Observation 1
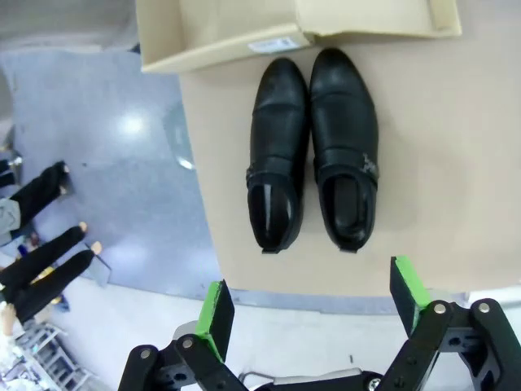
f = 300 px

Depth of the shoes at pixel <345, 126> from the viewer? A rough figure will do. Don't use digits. thirty-five centimetres
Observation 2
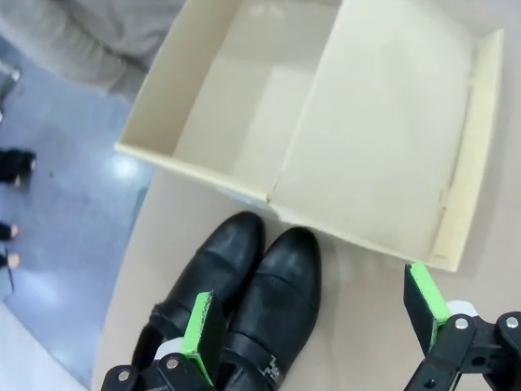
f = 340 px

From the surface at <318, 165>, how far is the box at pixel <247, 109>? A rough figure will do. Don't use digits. nineteen centimetres
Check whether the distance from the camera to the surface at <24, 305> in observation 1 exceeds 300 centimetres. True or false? false
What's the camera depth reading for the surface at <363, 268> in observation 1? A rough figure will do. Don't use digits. forty-eight centimetres
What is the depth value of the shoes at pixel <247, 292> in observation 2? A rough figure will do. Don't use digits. thirty-eight centimetres
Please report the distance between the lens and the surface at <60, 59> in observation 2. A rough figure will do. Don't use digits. fifty centimetres
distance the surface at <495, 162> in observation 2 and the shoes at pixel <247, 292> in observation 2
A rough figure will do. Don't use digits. thirty-five centimetres
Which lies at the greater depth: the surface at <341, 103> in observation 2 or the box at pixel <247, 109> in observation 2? the box at pixel <247, 109> in observation 2
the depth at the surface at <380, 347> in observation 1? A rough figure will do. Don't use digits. one hundred sixty-four centimetres
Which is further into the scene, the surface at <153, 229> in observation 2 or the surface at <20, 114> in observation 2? the surface at <20, 114> in observation 2
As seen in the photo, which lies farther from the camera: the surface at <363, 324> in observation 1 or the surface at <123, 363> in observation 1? the surface at <123, 363> in observation 1
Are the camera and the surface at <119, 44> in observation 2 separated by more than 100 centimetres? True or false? false
